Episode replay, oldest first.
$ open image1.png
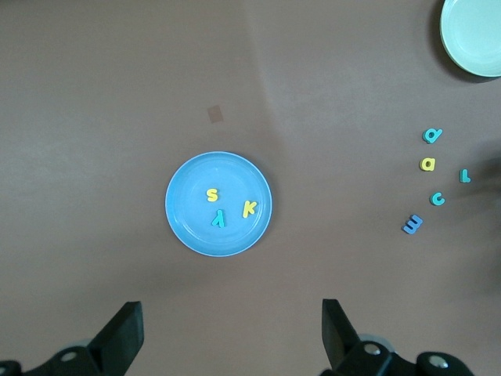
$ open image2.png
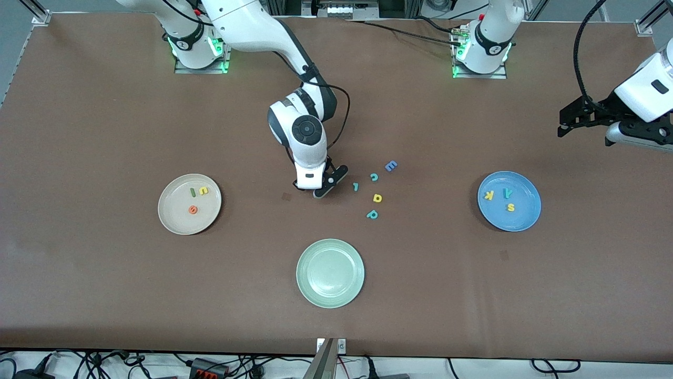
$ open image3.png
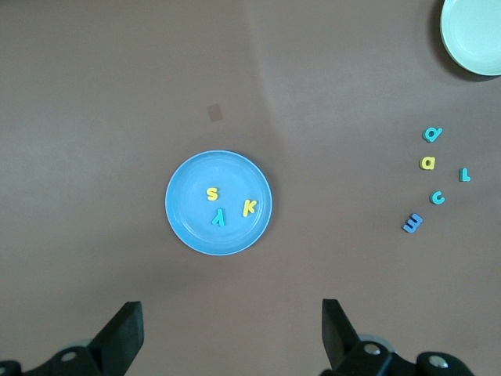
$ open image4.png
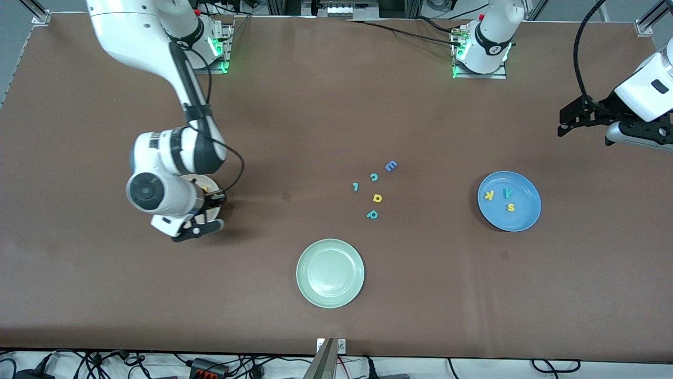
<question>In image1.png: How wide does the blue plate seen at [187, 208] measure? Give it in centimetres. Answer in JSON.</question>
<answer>{"answer_cm": 19.8}</answer>
